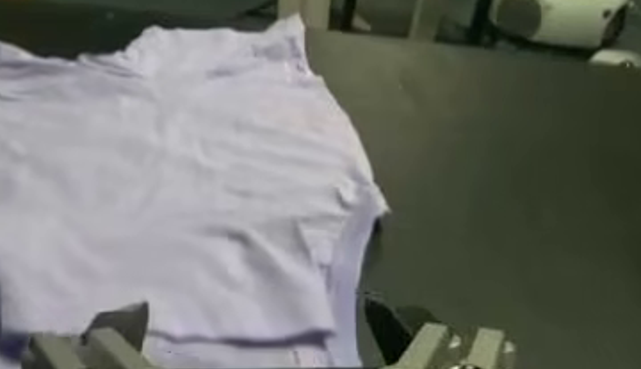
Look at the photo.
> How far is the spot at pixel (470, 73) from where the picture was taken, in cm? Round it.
I'd estimate 54 centimetres.
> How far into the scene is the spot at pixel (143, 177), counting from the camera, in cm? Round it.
36 centimetres.
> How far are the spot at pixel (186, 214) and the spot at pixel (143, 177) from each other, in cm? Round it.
Somewhere around 5 centimetres.
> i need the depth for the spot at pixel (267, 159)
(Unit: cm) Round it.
Around 40 centimetres.
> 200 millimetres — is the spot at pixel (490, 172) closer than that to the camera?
No.
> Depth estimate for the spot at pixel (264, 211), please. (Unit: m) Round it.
Roughly 0.35 metres.
